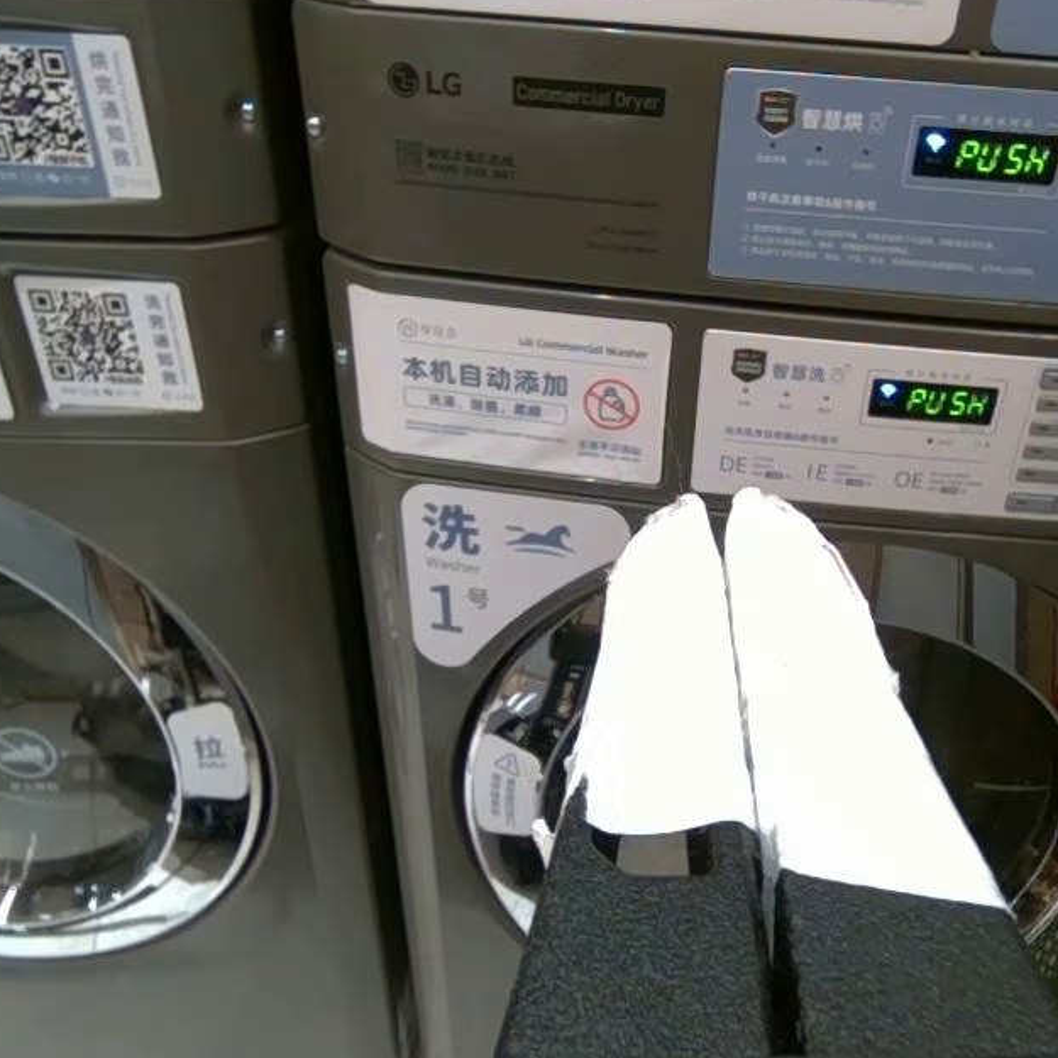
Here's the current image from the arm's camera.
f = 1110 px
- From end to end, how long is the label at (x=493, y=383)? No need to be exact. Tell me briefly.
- Physically, the label at (x=493, y=383) is about 189 mm in length.
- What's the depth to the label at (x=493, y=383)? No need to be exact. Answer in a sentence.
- The estimated depth of the label at (x=493, y=383) from the camera is 652 mm.
